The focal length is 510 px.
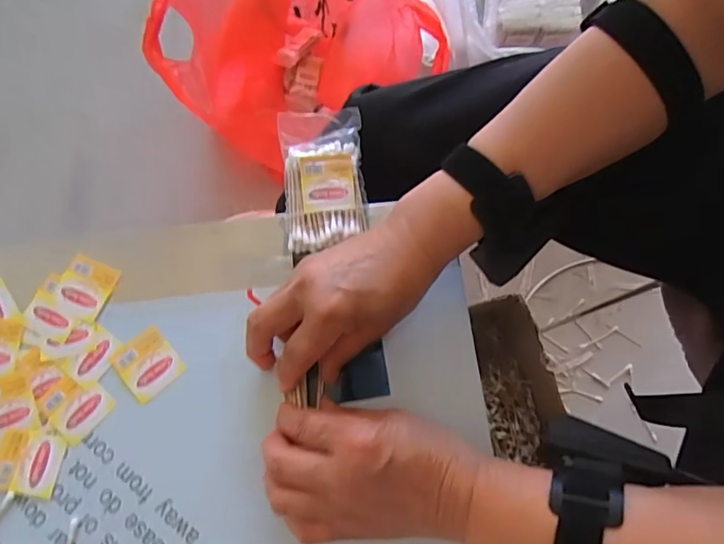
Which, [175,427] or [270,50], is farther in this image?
[270,50]

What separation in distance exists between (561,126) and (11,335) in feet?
1.29

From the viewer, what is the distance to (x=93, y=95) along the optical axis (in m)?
1.37

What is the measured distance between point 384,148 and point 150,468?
28.2 cm

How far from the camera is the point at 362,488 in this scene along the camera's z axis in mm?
287

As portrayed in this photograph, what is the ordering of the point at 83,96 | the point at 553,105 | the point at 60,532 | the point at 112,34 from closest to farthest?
the point at 553,105 → the point at 60,532 → the point at 112,34 → the point at 83,96

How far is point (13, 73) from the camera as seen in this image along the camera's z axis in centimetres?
134.4

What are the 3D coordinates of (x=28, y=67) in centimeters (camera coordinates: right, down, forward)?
(-87.7, -53.9, 133.7)

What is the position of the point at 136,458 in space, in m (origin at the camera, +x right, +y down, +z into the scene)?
(-0.154, 0.127, 0.347)

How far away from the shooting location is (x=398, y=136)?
385 millimetres

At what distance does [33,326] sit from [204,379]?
0.431 feet

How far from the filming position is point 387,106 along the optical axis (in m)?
0.39

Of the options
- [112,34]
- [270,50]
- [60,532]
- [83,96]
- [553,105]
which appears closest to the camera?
[553,105]

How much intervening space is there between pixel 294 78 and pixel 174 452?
2.319 feet

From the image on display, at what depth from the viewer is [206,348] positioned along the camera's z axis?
36.5cm

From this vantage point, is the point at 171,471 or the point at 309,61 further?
the point at 309,61

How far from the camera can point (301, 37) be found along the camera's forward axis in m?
0.86

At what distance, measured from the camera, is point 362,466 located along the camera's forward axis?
283 mm

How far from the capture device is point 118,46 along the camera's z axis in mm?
1258

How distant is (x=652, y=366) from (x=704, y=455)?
47.8 cm

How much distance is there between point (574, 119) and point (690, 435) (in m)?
0.25

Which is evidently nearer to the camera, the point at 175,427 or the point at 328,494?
the point at 328,494

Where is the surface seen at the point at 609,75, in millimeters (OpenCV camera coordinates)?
(132, -105, 271)
